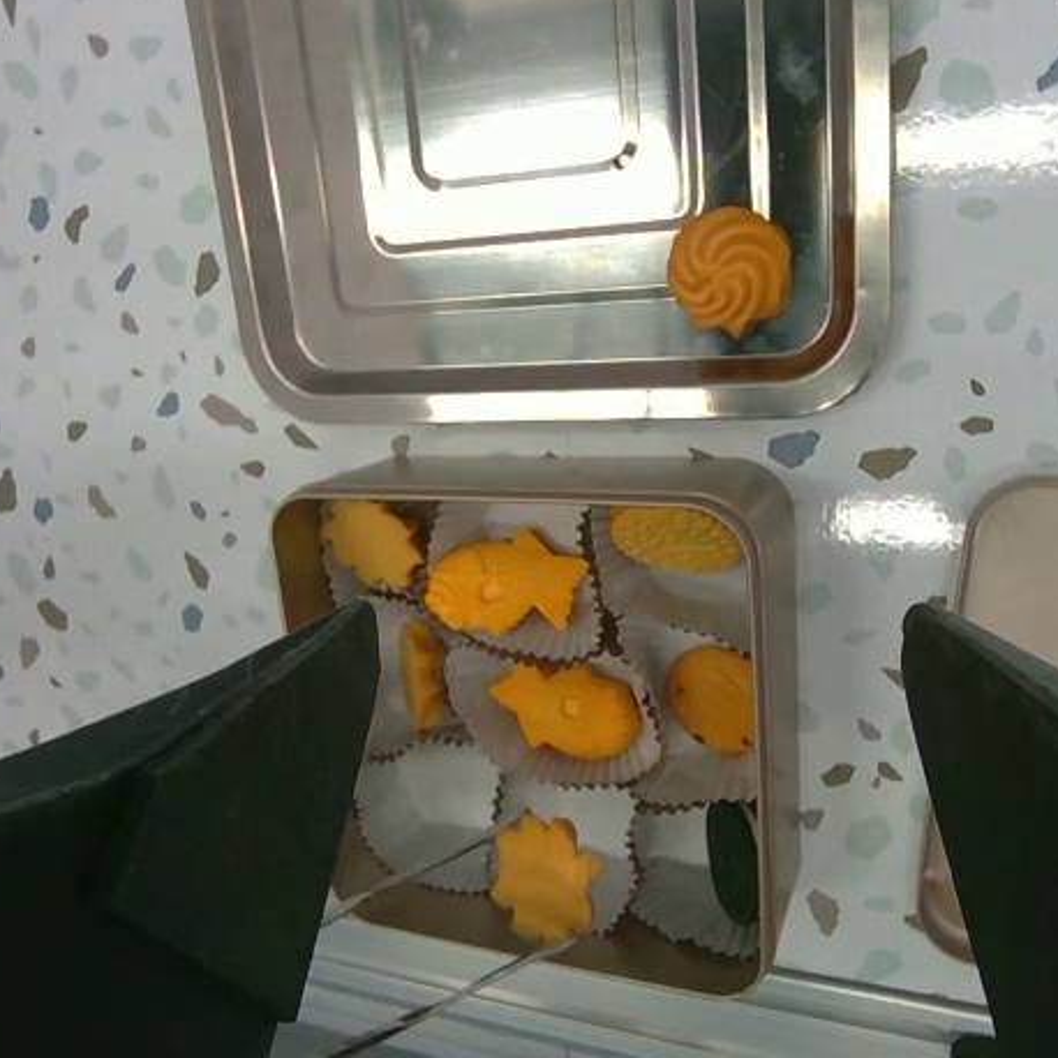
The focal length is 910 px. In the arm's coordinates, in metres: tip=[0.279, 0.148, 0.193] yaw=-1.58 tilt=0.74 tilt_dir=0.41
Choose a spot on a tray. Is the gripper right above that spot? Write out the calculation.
Tray: at (560, 396)
Where the gripper would land: (825, 463)
Error right in the image ≈ -0.096 m
Error up in the image ≈ 0.021 m
Image right, in the arm's axes = (cos(yaw), sin(yaw)) = (cos(-1.58), sin(-1.58)) = (-0.009, -1.000)
Image up, in the arm's axes = (-sin(yaw), cos(yaw)) = (1.000, -0.009)
Move = error right × image right + error up × image up = -0.096 × (-0.009, -1.000) + 0.021 × (1.000, -0.009) = (0.022, 0.096) m
Target = tip + move = (0.279, 0.148) + (0.022, 0.096) = (0.301, 0.244) m
Length of the move = √(0.022² + 0.096²) = 0.098 m
Lined up (within 0.02 m)? 0.098 ≥ 0.02, so no
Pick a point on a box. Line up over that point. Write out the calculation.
Box: at (777, 712)
Where the gripper would land: (825, 463)
Error right in the image ≈ -0.007 m
Error up in the image ≈ -0.082 m
Image right, in the arm's axes = (cos(yaw), sin(yaw)) = (cos(-1.58), sin(-1.58)) = (-0.009, -1.000)
Image up, in the arm's axes = (-sin(yaw), cos(yaw)) = (1.000, -0.009)
Move = error right × image right + error up × image up = -0.007 × (-0.009, -1.000) + (-0.082) × (1.000, -0.009) = (-0.082, 0.008) m
Target = tip + move = (0.279, 0.148) + (-0.082, 0.008) = (0.197, 0.156) m
Length of the move = √((-0.082)² + 0.008²) = 0.082 m
Lined up already (within 0.02 m)? 0.082 ≥ 0.02, so no
